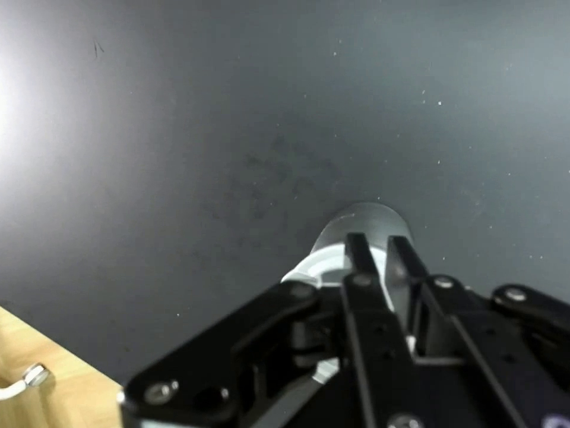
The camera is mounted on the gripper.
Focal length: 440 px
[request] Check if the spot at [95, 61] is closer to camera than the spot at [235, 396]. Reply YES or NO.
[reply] NO
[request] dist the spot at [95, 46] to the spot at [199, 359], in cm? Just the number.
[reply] 52.9
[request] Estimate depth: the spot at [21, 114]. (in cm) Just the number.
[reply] 55.7
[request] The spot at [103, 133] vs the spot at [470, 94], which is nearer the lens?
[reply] spot at [470, 94]
